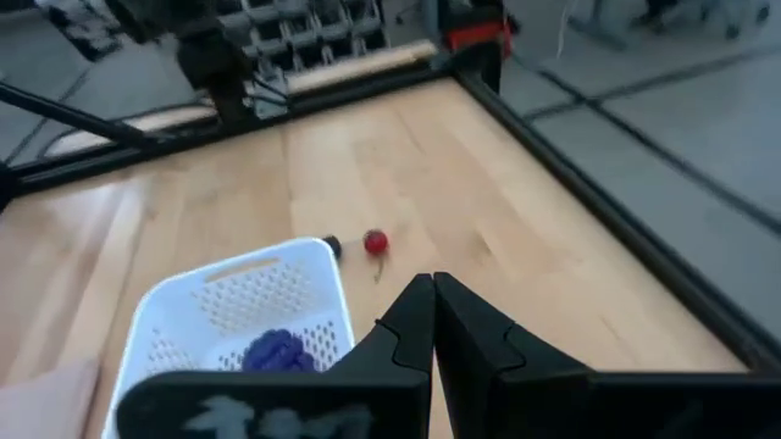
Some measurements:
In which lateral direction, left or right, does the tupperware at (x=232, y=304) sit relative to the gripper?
left
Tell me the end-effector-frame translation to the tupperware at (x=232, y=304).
left 0.145 meters, down 0.125 meters and forward 0.188 meters
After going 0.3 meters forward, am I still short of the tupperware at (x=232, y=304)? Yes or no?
no
